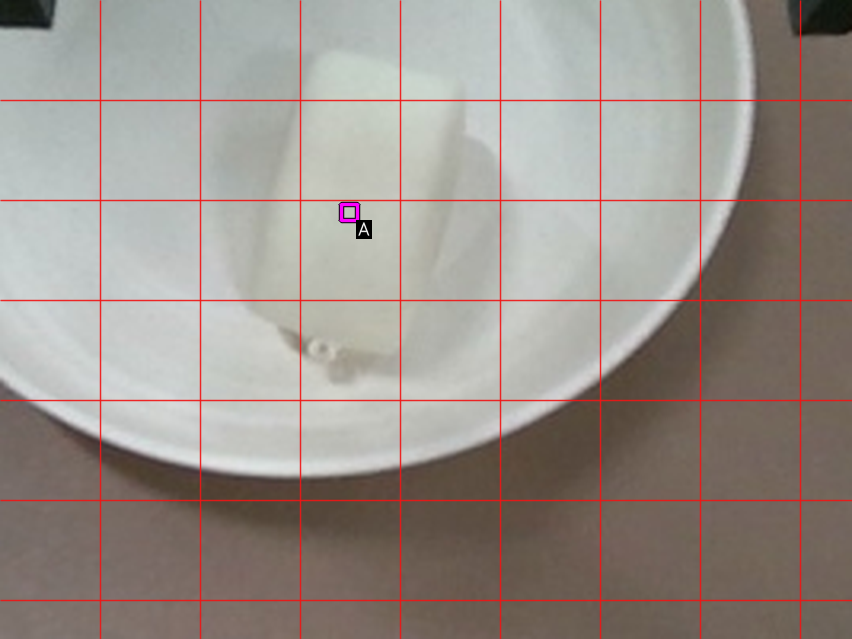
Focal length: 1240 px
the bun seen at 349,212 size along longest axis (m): 0.063
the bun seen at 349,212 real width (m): 0.037
